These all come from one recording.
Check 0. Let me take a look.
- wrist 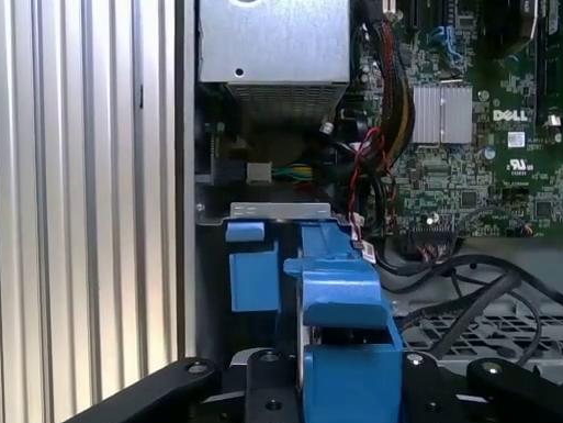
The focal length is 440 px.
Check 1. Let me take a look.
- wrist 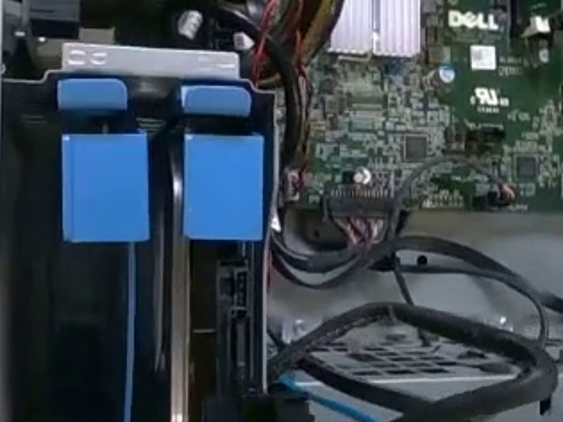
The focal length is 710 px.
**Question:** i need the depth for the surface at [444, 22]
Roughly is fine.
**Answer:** 14 inches

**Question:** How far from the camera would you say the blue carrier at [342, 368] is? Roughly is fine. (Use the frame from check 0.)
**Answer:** 4 inches

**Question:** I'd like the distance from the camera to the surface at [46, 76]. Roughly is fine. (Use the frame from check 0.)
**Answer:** 13 inches

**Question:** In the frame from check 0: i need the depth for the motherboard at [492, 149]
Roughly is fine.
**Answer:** 12 inches

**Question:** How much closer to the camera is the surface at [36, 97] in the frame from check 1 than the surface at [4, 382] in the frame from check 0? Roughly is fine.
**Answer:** 7 inches

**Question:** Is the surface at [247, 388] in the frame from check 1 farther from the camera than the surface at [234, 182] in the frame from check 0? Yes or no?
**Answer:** No

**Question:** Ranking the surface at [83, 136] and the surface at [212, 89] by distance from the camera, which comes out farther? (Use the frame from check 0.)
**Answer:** The surface at [83, 136]

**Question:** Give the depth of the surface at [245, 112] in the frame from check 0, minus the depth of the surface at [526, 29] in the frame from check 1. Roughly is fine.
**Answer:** -4 inches

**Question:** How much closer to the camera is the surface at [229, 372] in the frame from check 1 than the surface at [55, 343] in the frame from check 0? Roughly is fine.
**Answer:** 7 inches

